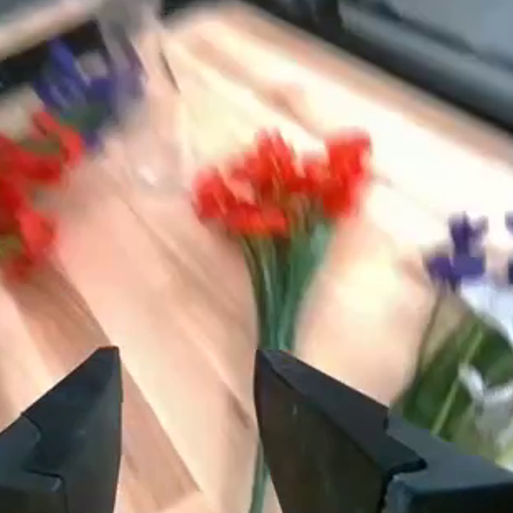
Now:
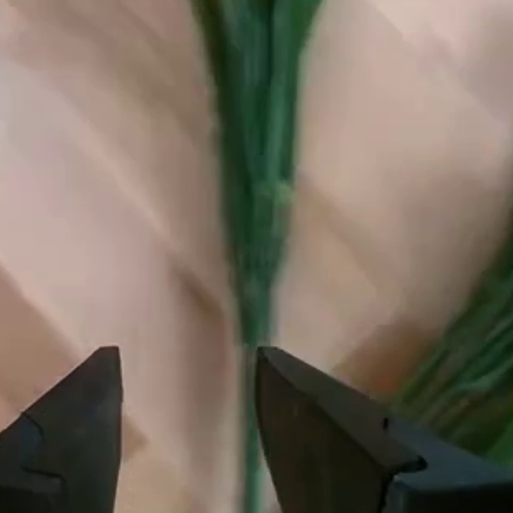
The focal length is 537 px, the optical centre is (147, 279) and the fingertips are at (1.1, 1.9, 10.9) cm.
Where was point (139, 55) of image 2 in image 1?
[225, 303]
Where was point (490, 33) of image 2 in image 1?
[393, 312]
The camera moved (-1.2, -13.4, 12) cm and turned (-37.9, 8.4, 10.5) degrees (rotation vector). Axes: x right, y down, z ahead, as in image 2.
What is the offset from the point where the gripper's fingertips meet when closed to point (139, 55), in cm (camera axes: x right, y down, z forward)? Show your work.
In image 1: (225, 303)
Lens distortion: small
With the camera's turn undone = (225, 303) rotated by (37.9, -8.4, -10.5) degrees = (117, -109)
Parallax in y = -109 - 55 = -164 px
Pixels from centre = -109 - 279 = -388 px
Depth = (focal length * move down - pixels from centre * move ahead) / parallax = (537 * (-13.4) - (-388) * 12) / (-164) = (-7195.8 - (-4656)) / (-164) = -2539.8 / (-164) = 15.5 cm
Right of the camera = (x - centre x) * depth / focal length = (139 - 147) * 15.5 / 537 = -0.2 cm
Down from the camera = (y - centre y) * depth / focal length = (55 - 279) * 15.5 / 537 = -6.5 cm
Offset = (right, down, depth) - fingertips = (-0.2, -6.5, 15.5) - (1.1, 1.9, 10.9) = (-1.3, -8.4, 4.6) cm
If I closed now, would that point be between the fingertips? no
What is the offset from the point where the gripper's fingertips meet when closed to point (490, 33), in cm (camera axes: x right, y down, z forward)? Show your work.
In image 1: (393, 312)
Lens distortion: small
With the camera's turn undone = (393, 312) rotated by (37.9, -8.4, -10.5) degrees = (311, -128)
Parallax in x = 311 - 490 = -179 px
Pixels from centre = 311 - 147 = 164 px
Depth = (focal length * move right - pixels from centre * move ahead) / parallax = (537 * (-1.2) - 164 * 12) / (-179) = (-644.4 - 1968) / (-179) = -2612.4 / (-179) = 14.6 cm
Right of the camera ~ 9.5 cm
Down from the camera ~ -6.8 cm
Offset = (right, down, depth) - fingertips = (9.5, -6.8, 14.6) - (1.1, 1.9, 10.9) = (8.4, -8.7, 3.7) cm
If I closed now, would that point be between the fingertips? no
